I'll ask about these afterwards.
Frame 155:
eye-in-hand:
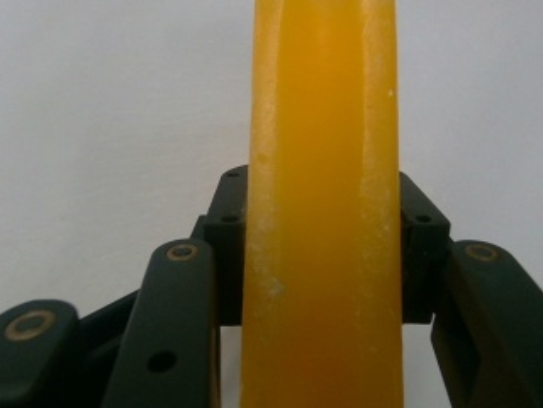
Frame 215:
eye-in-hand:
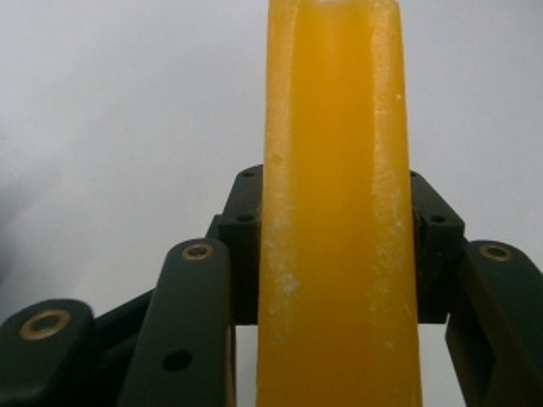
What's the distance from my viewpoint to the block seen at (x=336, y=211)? 78 millimeters
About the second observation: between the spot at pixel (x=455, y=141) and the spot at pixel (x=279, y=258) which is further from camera the spot at pixel (x=455, y=141)
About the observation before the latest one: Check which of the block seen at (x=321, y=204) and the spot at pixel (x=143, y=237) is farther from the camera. the spot at pixel (x=143, y=237)
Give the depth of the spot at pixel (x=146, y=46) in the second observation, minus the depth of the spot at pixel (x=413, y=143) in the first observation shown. 77 millimeters
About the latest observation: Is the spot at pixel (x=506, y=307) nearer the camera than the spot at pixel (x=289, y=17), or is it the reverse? the spot at pixel (x=506, y=307)
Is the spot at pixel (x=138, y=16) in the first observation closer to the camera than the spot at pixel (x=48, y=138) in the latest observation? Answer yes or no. yes
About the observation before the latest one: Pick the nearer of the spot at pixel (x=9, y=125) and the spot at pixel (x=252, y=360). the spot at pixel (x=252, y=360)
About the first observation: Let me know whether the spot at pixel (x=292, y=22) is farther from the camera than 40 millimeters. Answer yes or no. yes
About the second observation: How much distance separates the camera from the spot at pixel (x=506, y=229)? 215 millimeters
